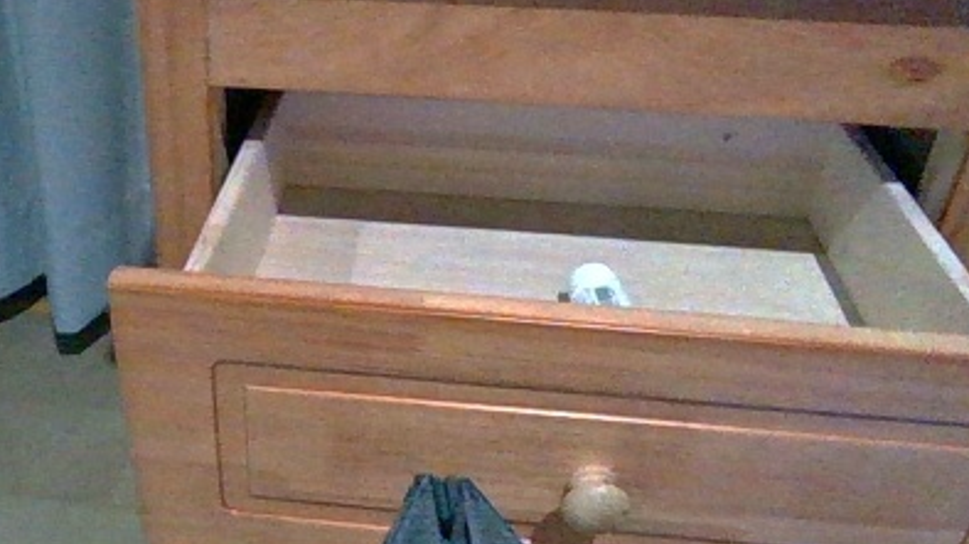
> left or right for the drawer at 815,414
right
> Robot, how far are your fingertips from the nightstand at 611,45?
approximately 40.5 cm
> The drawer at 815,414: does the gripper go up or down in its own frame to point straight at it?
down
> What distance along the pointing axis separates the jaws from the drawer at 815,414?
approximately 20.8 cm
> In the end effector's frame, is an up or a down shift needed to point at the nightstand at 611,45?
down
